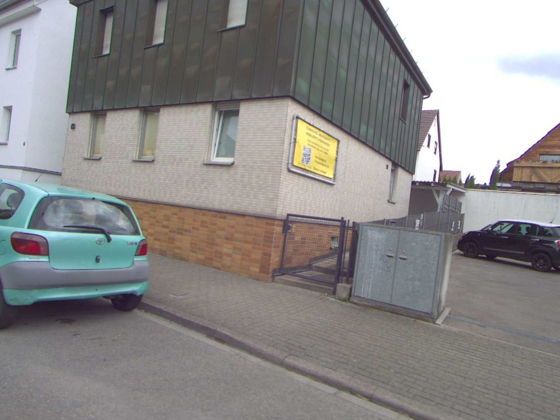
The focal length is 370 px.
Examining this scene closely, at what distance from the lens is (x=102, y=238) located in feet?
14.2

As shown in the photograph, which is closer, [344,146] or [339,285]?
[339,285]

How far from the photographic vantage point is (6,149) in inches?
561

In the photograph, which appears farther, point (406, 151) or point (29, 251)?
point (406, 151)

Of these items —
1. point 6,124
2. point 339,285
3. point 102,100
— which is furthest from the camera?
point 6,124

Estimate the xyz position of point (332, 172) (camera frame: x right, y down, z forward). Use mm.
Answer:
(1250, -866, 8748)

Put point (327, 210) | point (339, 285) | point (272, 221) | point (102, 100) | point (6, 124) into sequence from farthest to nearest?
1. point (6, 124)
2. point (102, 100)
3. point (327, 210)
4. point (272, 221)
5. point (339, 285)

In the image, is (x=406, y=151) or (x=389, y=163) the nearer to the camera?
(x=389, y=163)

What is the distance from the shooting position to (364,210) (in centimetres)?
1068

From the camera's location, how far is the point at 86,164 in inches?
433

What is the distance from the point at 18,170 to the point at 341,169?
11397mm

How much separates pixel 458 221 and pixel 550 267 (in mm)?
5758

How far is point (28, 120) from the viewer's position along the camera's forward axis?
44.0 ft

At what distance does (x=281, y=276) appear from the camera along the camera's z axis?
730cm

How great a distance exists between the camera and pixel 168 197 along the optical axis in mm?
8906

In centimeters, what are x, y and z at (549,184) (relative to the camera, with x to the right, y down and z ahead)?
(1769, -161, 2306)

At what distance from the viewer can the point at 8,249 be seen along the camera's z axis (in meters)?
3.78

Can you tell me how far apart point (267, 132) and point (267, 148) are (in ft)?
1.02

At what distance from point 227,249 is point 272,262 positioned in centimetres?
114

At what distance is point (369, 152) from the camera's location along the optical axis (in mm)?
10545

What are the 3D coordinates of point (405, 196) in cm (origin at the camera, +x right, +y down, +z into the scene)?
(489, -50, 1399)

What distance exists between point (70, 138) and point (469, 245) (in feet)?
48.2

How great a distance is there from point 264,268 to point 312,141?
2799 mm
